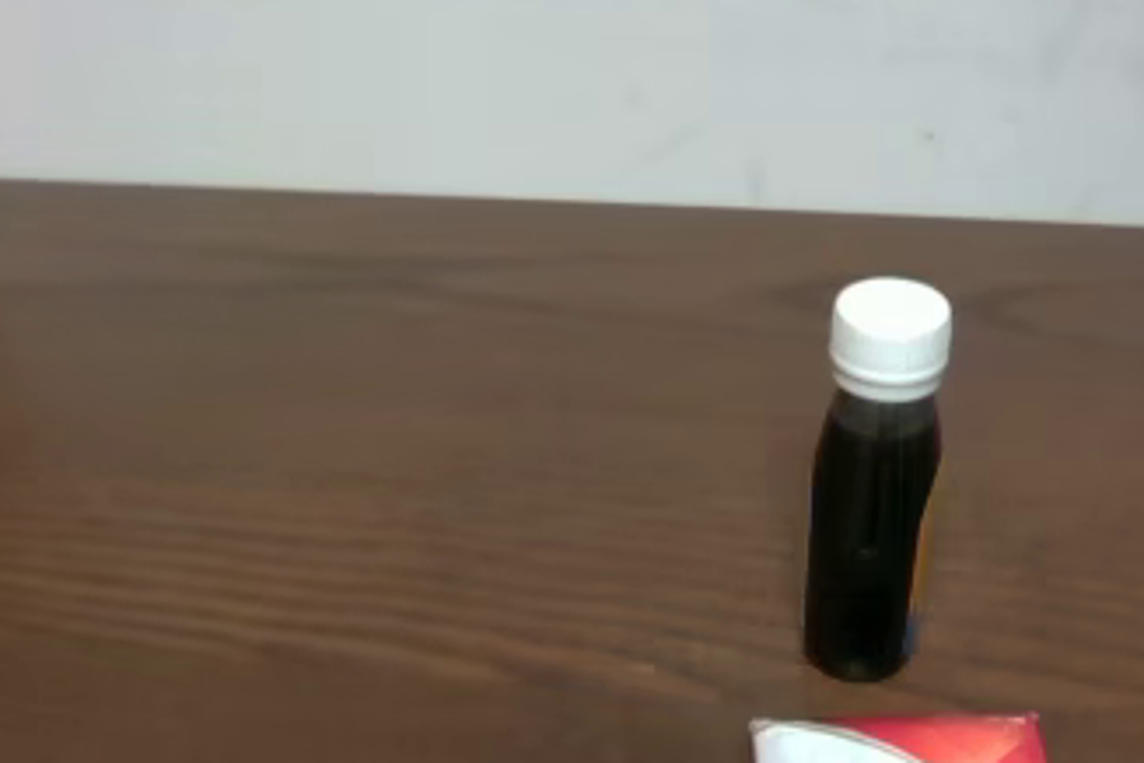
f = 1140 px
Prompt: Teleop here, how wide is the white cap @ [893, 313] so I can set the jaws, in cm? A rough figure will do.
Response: 3 cm

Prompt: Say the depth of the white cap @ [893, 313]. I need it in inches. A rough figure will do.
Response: 11 in

